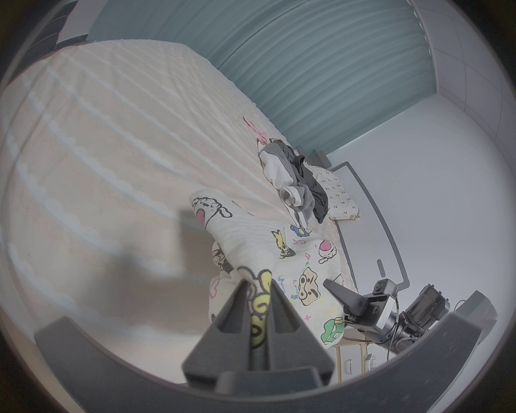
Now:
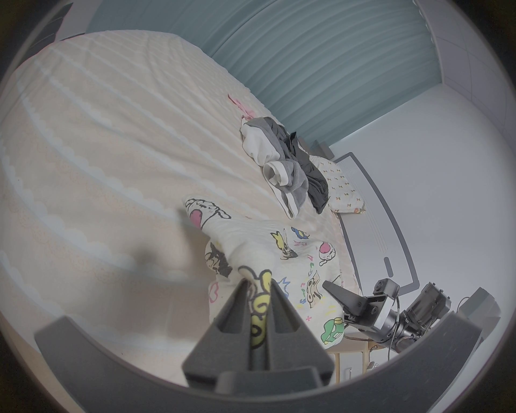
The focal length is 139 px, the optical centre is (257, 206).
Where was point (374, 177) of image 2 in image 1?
[368, 186]
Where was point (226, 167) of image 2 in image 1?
[258, 196]
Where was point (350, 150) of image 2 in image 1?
[346, 160]
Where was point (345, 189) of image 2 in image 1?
[342, 198]
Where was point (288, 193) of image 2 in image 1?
[299, 212]
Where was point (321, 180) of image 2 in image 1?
[322, 194]
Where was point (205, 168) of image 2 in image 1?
[247, 201]
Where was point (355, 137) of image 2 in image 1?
[352, 146]
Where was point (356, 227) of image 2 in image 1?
[351, 232]
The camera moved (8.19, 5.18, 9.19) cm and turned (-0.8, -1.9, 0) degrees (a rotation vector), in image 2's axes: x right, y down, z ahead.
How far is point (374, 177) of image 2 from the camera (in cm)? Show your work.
In image 1: (368, 186)
Lens distortion: too large to triangulate
Depth ~ 107.5 cm
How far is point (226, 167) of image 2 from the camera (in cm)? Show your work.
In image 1: (258, 196)
Lens distortion: small
Corrected for the turn = (258, 196) rotated by (0.8, 1.9, 0) degrees = (263, 194)
Shift in x = 263 - 226 = 37 px
Pixels from centre = 263 - 257 = 6 px
Depth = (focal length * move right - pixels from centre * move ahead) / shift = (139 * 8.19 - 6 * 9.19) / 37 = (1138.41 - 55.14) / 37 = 1083.27 / 37 = 29.3 cm
